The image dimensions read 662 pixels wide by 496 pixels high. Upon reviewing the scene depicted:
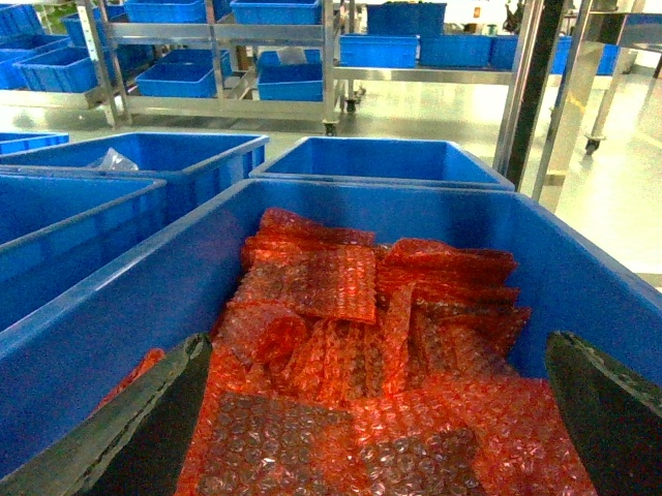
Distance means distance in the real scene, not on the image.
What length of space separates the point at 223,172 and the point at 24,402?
57.8 cm

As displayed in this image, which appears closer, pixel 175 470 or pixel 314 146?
pixel 175 470

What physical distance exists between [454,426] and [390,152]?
2.669 feet

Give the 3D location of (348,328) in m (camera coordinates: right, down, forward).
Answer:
(0.010, 0.065, 0.373)

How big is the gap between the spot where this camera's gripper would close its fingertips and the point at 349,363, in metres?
0.236

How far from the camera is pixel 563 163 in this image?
771 millimetres

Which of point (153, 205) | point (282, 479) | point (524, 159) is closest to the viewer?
point (282, 479)

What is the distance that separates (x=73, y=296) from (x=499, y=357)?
0.351 m

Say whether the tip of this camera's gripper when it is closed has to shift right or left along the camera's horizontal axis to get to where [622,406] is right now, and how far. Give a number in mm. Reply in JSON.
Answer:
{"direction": "right", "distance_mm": 44}

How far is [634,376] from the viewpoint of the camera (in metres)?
0.083

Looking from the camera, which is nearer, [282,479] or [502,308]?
[282,479]

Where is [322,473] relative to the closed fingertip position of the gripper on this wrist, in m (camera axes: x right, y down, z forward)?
(-0.017, 0.092, 0.117)

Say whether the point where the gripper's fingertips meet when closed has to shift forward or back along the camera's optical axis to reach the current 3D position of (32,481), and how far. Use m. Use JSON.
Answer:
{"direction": "back", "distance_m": 0.042}

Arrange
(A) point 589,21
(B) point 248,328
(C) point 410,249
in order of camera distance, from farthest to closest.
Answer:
(A) point 589,21
(C) point 410,249
(B) point 248,328

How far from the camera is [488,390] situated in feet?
0.879

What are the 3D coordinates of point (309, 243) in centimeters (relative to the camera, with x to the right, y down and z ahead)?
(-3.2, -1.5, 49.0)

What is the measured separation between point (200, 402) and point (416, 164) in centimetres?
95.1

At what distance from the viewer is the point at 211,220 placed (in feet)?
1.317

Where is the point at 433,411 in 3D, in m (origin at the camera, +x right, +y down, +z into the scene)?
(0.060, 0.097, 0.258)

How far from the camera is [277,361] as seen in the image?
0.317 m

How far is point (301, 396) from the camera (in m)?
0.281

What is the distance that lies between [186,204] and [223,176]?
160 millimetres

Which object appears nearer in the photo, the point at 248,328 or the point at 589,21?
the point at 248,328

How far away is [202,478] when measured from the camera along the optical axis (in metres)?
0.204

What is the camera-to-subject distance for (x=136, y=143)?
1029 mm

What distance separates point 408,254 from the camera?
17.61 inches

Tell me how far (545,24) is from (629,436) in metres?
0.784
